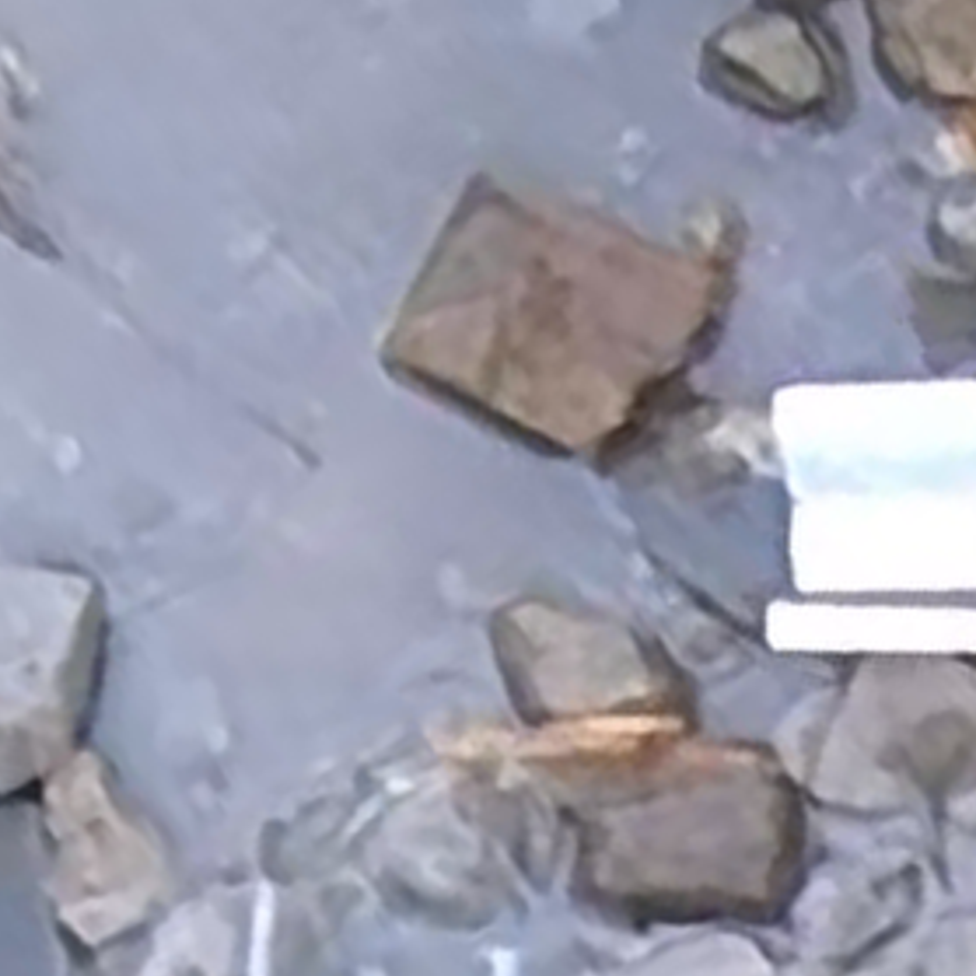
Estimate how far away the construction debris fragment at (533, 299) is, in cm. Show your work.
Edge pixels: (433, 240), (685, 370)
Actual span: about 5.9 cm
Apparent span = sqrt((685 - 433)^2 + (370 - 240)^2) = 284 px
Focal length: about 2710 px
Depth = focal length * actual span / apparent span = 2710 * 5.9 / 284 = 56.3 cm
